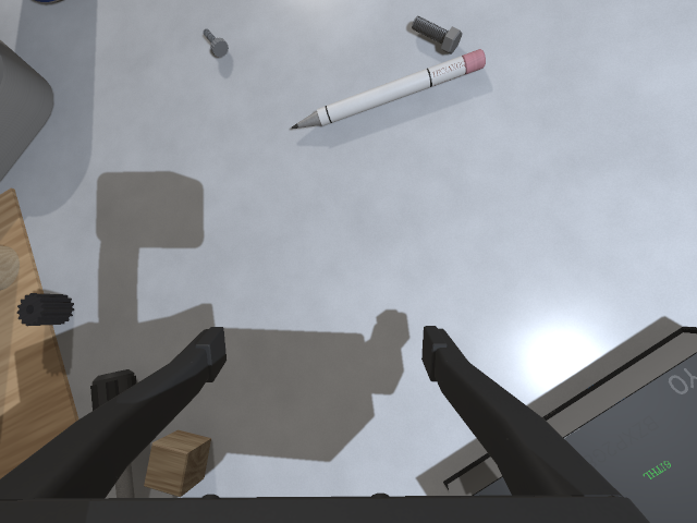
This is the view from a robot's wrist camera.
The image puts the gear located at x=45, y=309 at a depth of 231 millimeters.
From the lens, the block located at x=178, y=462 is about 197 millimeters away.
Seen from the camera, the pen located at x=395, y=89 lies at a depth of 216 millimeters.
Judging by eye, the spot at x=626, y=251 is 189 millimeters from the camera.
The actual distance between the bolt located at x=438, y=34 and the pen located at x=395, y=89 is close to 43 millimeters.
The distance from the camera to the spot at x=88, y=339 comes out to 246 millimeters.
